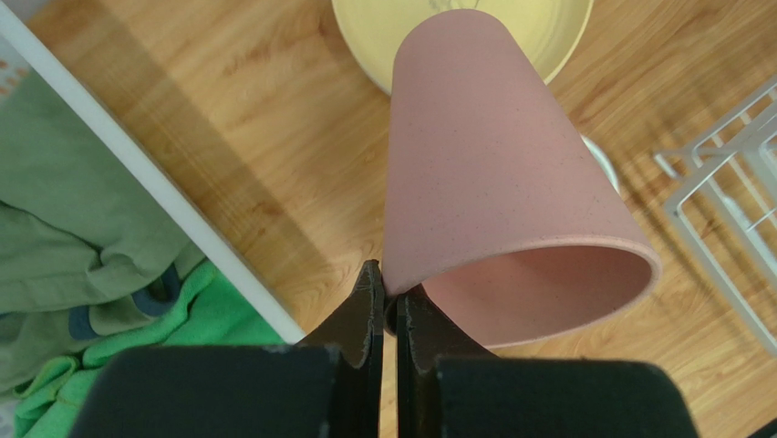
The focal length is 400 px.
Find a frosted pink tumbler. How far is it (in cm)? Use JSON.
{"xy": [516, 237], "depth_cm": 9.4}
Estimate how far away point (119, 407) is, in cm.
3.1
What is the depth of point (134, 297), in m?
0.289
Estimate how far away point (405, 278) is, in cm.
10.6
